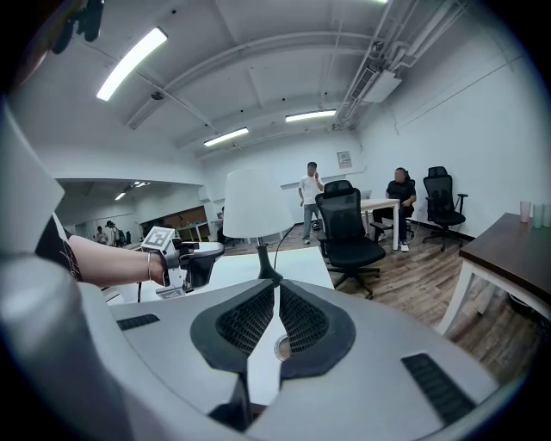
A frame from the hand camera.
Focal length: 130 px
point (x=387, y=171) observed depth (m):
2.69
distance camera to the lamp at (x=256, y=204) (m):
0.32
